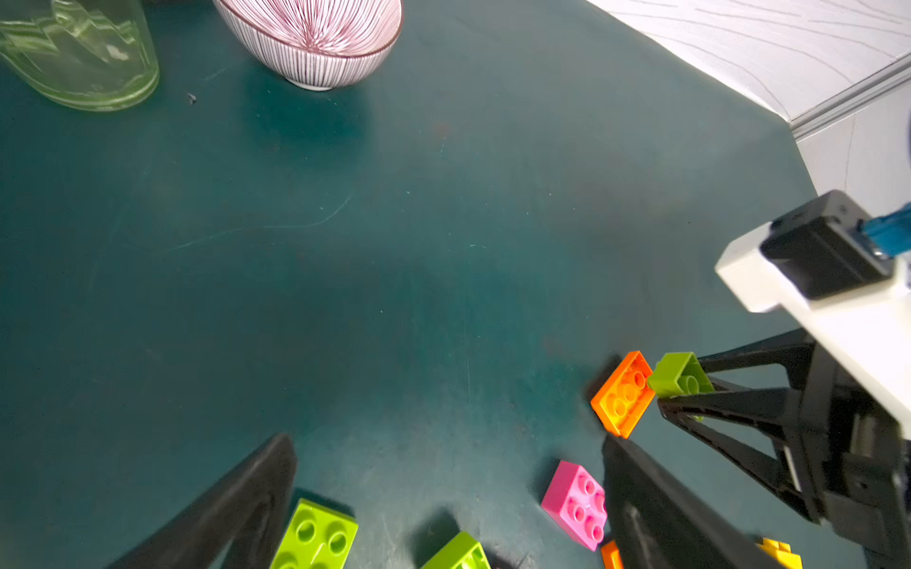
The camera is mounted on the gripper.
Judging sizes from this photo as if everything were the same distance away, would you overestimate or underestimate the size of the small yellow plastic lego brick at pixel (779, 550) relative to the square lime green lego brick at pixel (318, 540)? underestimate
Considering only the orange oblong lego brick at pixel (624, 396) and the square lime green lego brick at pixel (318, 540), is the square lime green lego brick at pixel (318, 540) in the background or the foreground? the foreground
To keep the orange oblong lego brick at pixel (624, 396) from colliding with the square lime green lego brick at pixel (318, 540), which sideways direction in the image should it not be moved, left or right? left
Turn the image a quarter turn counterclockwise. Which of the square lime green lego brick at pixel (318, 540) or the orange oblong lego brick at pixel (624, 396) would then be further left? the orange oblong lego brick
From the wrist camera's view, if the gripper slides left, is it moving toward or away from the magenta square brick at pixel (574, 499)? away from
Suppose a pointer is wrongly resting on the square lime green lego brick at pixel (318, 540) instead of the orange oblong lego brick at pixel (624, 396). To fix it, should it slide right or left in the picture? right
